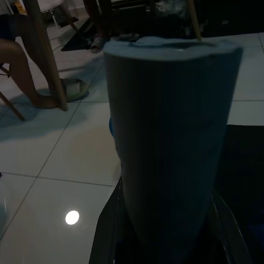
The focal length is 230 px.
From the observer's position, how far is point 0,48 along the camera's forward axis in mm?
1070

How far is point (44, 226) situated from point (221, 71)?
0.97m

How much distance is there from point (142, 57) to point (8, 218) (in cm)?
107.9

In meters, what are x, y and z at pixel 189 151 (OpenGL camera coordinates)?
(0.017, -0.006, -0.066)

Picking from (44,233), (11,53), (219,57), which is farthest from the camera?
(11,53)

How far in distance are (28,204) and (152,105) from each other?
104.3 centimetres

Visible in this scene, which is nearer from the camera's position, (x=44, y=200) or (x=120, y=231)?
(x=120, y=231)

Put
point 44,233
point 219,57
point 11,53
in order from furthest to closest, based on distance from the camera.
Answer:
point 11,53 → point 44,233 → point 219,57

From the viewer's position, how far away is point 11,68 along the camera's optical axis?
115.8 centimetres

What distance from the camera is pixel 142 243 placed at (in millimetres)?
67

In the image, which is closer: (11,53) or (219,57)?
(219,57)

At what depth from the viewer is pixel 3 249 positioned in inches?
33.45

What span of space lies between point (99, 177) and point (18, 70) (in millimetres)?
721

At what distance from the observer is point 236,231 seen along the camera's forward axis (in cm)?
6.6

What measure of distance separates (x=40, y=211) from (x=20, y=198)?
135mm

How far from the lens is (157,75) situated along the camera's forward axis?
56 mm

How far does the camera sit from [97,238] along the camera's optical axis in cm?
6.6

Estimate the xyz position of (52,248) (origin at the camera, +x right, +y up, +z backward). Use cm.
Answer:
(-28.7, -41.8, -81.3)

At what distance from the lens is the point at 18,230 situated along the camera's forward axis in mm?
885

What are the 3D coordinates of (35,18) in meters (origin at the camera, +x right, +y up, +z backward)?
(-0.476, 0.555, -1.109)

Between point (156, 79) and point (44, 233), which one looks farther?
point (44, 233)

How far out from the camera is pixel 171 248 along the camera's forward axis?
6.7cm
